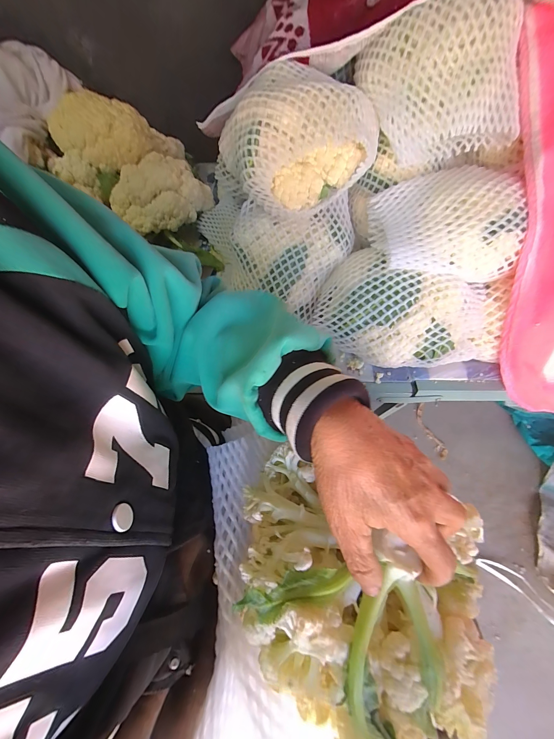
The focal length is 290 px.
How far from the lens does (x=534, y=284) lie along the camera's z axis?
38.2 centimetres

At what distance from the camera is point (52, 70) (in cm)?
59.1

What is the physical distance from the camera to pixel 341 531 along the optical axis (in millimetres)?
185

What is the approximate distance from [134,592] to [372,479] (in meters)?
0.177

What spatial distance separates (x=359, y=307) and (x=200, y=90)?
0.781m

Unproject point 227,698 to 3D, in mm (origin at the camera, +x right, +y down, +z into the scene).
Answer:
(-41, 269, 234)

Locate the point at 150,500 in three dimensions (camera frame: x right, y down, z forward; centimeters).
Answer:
(-9.2, 9.6, 20.9)

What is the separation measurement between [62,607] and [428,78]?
0.589 m

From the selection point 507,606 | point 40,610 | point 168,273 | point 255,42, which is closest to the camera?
point 40,610

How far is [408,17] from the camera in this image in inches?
12.87

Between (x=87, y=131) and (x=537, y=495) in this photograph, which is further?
(x=537, y=495)

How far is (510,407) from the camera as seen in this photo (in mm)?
827

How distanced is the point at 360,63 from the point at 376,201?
0.164 m

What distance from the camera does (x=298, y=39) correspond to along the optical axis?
1.403 ft

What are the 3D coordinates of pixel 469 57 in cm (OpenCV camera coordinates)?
(22.8, -36.8, 33.8)

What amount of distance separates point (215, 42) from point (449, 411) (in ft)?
3.565

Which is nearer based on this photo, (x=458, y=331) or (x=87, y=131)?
(x=458, y=331)

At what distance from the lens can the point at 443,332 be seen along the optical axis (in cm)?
40.0

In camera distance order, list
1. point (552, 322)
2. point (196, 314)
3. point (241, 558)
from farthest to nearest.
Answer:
point (552, 322), point (241, 558), point (196, 314)

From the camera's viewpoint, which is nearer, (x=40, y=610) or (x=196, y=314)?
(x=40, y=610)

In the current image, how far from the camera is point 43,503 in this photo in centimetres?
14.0

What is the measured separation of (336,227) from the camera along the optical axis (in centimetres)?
44.1

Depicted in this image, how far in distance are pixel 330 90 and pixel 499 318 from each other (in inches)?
14.87
